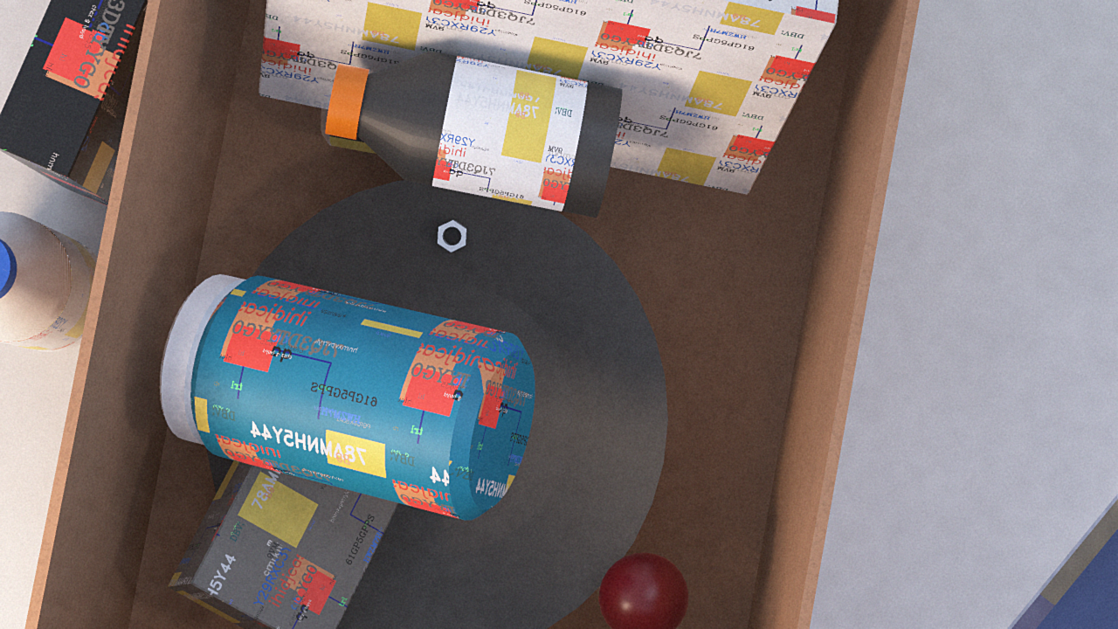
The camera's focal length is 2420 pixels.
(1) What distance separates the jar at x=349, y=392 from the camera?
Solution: 38.5 inches
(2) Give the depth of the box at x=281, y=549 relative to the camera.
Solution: 41.8 inches
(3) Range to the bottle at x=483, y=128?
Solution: 39.2 inches
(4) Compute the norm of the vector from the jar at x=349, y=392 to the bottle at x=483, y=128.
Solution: 4.8 inches
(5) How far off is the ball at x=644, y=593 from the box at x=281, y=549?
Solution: 6.3 inches
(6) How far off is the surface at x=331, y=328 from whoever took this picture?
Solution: 39.1 inches
